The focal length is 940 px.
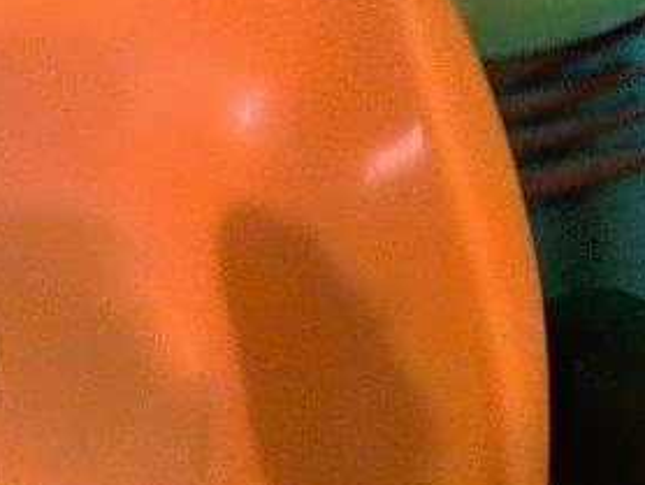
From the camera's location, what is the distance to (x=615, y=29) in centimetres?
14.2

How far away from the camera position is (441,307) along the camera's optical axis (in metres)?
0.09

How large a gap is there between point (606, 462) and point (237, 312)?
0.06 metres

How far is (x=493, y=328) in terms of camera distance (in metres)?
0.09

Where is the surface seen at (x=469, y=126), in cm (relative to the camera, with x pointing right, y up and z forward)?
(1.4, 1.1, 9.4)

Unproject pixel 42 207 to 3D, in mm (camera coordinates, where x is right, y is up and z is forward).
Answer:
(-47, 6, 154)

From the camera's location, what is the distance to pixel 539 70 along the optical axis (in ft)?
0.46

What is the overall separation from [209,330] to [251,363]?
10mm

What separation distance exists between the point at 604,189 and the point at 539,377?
0.191ft

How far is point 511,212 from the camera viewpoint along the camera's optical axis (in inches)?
3.54

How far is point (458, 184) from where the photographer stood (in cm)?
9.0

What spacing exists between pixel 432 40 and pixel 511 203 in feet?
0.07

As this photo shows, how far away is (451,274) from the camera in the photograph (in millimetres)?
90

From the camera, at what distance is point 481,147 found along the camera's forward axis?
9.3 centimetres

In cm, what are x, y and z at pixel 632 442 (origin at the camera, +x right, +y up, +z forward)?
(2.4, -1.6, 8.0)

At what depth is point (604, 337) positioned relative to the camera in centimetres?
8.5
